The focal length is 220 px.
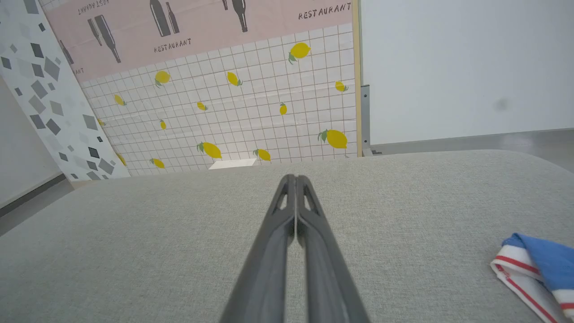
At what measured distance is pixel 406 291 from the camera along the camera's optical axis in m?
0.190

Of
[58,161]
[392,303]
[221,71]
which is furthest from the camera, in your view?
[58,161]

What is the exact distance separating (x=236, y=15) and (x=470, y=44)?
3.015 ft

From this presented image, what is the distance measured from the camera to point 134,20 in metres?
0.847

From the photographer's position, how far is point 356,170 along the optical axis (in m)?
0.394

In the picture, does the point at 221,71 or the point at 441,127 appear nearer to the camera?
the point at 221,71

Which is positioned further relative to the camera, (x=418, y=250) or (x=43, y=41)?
(x=43, y=41)

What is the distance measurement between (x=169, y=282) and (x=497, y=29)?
127.7cm

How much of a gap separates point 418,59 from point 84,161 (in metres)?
1.849

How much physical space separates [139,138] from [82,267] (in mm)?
1001

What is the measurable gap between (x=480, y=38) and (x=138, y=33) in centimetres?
135.9

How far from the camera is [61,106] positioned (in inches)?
43.99

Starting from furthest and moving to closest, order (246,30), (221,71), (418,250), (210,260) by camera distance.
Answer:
(221,71), (246,30), (210,260), (418,250)

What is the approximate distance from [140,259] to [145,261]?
0.039ft

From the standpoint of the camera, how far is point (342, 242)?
25.0 centimetres

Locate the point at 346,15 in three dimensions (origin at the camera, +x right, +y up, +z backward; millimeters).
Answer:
(205, 488, -734)

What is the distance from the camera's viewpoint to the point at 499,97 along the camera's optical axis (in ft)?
3.000

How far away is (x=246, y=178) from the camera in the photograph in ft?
1.429

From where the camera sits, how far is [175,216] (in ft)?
1.145

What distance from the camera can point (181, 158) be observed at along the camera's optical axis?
114.1 centimetres

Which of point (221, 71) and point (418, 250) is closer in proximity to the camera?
point (418, 250)

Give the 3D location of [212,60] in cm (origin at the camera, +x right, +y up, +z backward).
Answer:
(-29.4, 39.6, -87.7)

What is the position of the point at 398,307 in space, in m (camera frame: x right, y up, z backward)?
(0.094, -0.124, -0.181)
